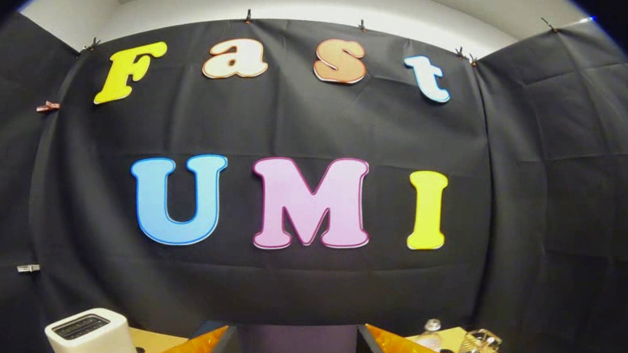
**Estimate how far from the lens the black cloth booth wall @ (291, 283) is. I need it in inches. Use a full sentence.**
Looking through the camera, the black cloth booth wall @ (291, 283) is about 28.5 in away.

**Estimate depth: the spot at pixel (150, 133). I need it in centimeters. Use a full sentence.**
The camera is separated from the spot at pixel (150, 133) by 75.6 cm.

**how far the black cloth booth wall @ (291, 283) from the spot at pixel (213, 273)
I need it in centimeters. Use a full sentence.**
Between the black cloth booth wall @ (291, 283) and the spot at pixel (213, 273), the distance is 24.1 cm.

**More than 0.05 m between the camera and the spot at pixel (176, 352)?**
yes

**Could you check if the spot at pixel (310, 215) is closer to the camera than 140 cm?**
yes

